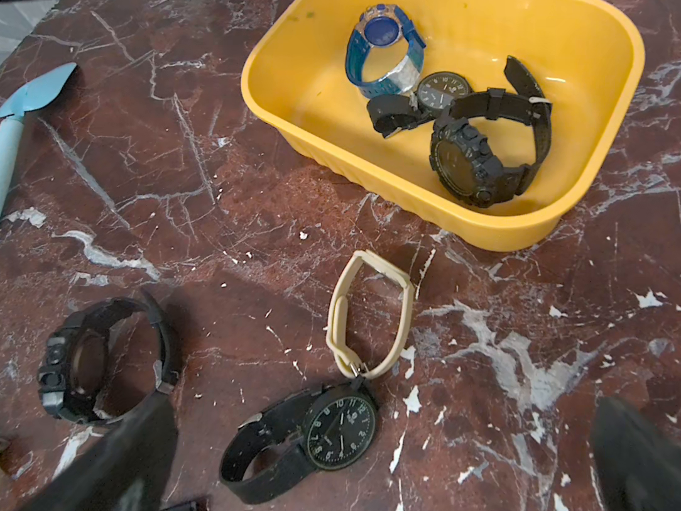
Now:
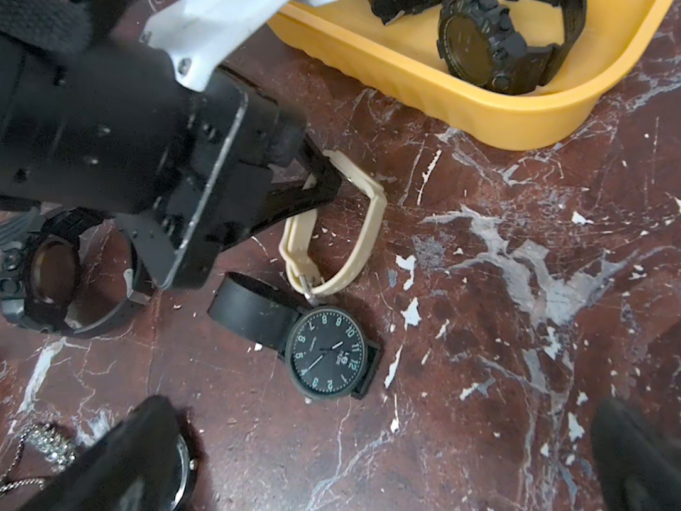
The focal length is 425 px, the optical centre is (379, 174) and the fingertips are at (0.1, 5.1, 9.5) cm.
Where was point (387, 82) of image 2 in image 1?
[386, 191]
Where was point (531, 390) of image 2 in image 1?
[520, 472]
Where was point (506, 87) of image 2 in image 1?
[488, 198]
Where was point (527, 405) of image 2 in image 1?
[517, 487]
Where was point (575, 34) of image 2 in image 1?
[544, 153]
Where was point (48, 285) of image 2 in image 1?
[82, 376]
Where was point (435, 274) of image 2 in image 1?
[432, 363]
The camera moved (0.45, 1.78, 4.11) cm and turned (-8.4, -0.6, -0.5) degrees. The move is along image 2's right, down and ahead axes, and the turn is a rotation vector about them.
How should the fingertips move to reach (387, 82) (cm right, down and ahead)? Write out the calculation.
Match in image 1: (386, 191)
Lens distortion: small, but non-square pixels can throw off triangulation
Depth by eye ≈ 22.9 cm
Right of the camera ≈ 0.4 cm
Down from the camera ≈ -4.6 cm
Offset = (right, down, depth) − fingertips = (0.4, -4.6, 22.9) − (0.1, 5.1, 9.5) = (0.3, -9.7, 13.4) cm
If I closed now, would that point be between the fingertips? no
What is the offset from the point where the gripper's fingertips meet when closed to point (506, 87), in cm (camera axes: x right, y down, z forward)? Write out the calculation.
Match in image 1: (488, 198)
Lens distortion: small, but non-square pixels can throw off triangulation
Depth by eye ≈ 20.9 cm
Right of the camera ≈ 6.3 cm
Down from the camera ≈ -4.0 cm
Offset = (right, down, depth) − fingertips = (6.3, -4.0, 20.9) − (0.1, 5.1, 9.5) = (6.2, -9.1, 11.4) cm
If I closed now, would that point be between the fingertips? no
